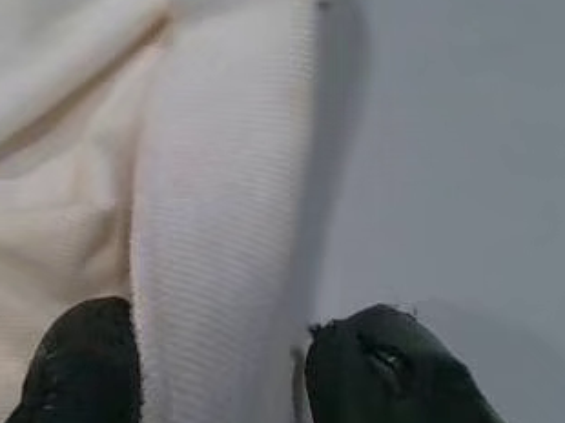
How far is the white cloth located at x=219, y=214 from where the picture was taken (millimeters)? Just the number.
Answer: 101
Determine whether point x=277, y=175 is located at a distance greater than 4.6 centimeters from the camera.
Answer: yes
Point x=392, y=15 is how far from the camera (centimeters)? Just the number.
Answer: 14.2
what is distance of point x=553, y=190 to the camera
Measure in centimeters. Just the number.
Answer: 11.9
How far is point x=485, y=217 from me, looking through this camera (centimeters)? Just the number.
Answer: 11.6
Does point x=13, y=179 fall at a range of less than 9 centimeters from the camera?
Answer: no
